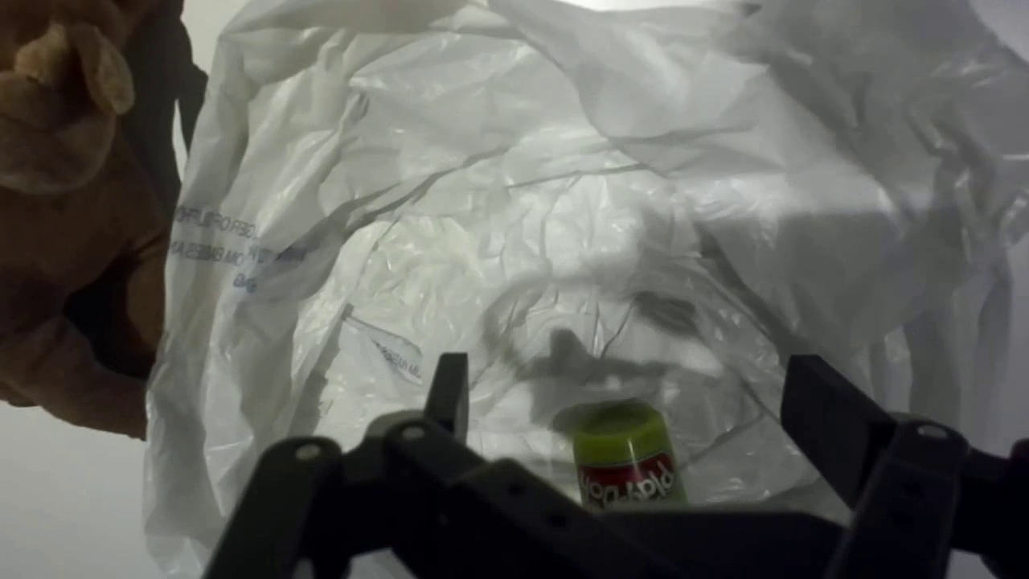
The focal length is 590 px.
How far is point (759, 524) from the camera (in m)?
0.093
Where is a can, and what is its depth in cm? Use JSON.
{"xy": [627, 469], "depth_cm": 21.9}
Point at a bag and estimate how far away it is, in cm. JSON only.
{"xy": [630, 202], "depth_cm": 22.6}
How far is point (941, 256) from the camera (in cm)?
18.0
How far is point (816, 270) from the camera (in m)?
0.207
